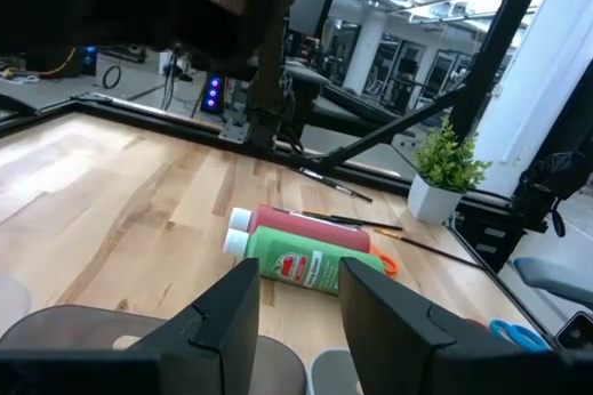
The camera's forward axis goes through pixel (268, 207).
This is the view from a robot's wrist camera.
Give the coordinates of the green bottle relative to where the fingertips meet when the gripper is closed, in centimeters, camera axes x right, y down, z forward. (2.1, 3.3, 25.3)
